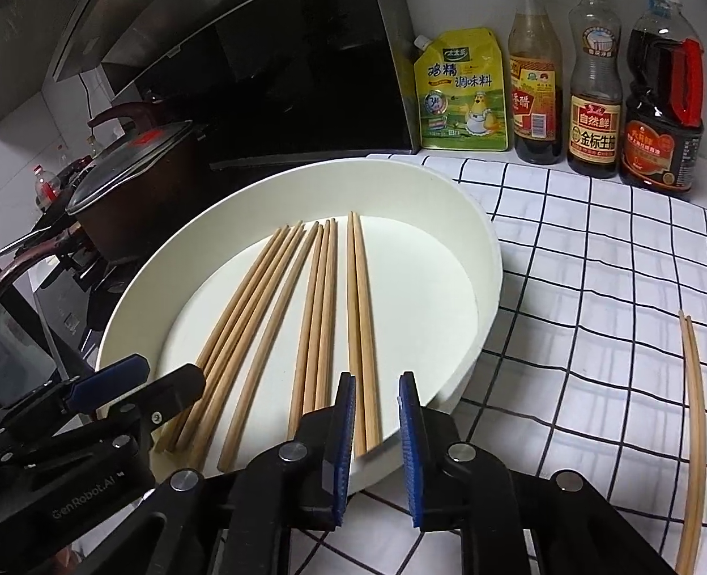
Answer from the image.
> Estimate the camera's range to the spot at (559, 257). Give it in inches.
Approximately 10.2in.
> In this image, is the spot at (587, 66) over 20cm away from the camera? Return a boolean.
True
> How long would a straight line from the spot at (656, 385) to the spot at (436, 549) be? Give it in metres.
0.174m
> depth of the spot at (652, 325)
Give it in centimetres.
The camera is 18.7cm from the spot at (652, 325).
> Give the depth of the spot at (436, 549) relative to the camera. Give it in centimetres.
That's 13.9cm.
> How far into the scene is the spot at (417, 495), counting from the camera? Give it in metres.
About 0.067m from the camera.
